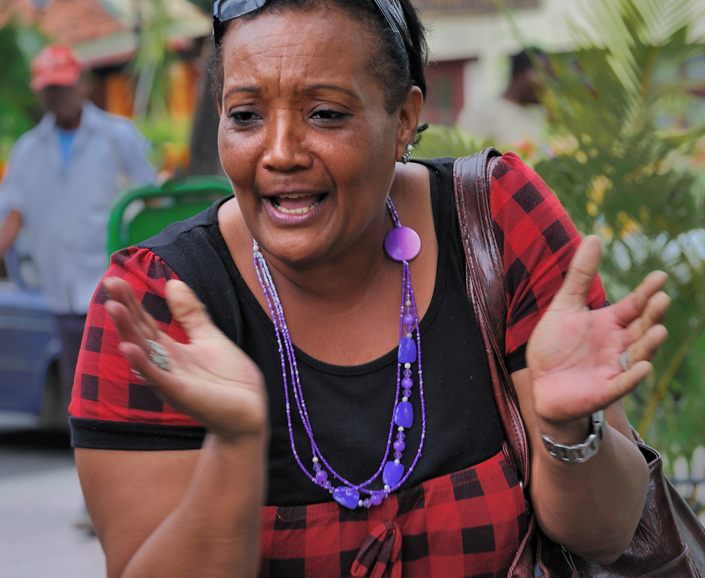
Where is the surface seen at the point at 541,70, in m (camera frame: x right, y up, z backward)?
(0.66, 0.77, -3.66)

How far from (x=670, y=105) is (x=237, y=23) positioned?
7.80ft

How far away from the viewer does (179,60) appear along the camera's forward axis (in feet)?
53.8

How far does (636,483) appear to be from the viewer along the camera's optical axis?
1.83m

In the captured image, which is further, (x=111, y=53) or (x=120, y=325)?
(x=111, y=53)

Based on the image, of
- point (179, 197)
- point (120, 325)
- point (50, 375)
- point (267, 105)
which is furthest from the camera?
point (50, 375)

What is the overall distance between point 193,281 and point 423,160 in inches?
23.0

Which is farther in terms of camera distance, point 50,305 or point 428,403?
point 50,305

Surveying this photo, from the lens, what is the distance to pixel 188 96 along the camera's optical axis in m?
18.6

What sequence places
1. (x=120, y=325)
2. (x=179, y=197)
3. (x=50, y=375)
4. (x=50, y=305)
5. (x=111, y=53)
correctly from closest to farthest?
(x=120, y=325)
(x=179, y=197)
(x=50, y=305)
(x=50, y=375)
(x=111, y=53)

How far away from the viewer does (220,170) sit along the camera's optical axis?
477cm

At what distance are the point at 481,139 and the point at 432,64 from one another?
5.87ft

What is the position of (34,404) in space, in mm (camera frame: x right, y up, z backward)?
(-1988, -721, -6588)

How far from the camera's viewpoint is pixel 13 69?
43.8ft

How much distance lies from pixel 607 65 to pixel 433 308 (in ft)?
6.29

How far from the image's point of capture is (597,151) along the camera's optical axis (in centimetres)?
352

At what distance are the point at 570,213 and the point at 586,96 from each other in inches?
16.4

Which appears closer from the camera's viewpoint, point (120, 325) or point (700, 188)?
point (120, 325)

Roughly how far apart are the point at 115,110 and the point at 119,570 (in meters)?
18.5

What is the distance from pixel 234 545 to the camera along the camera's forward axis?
163 centimetres

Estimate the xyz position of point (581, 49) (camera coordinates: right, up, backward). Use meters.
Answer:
(0.79, 0.82, -3.58)

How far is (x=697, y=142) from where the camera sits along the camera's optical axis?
3.63 metres

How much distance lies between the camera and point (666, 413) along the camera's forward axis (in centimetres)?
376
